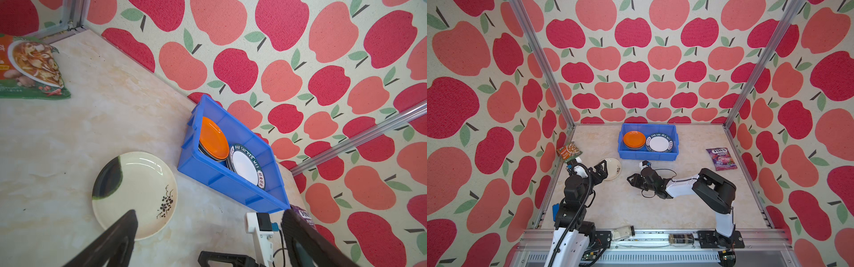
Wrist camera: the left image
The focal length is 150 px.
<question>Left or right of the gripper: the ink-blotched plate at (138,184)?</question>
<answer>The ink-blotched plate at (138,184)? left.</answer>
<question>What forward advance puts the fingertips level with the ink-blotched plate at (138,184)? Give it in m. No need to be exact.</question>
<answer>I'd say 0.16 meters.</answer>
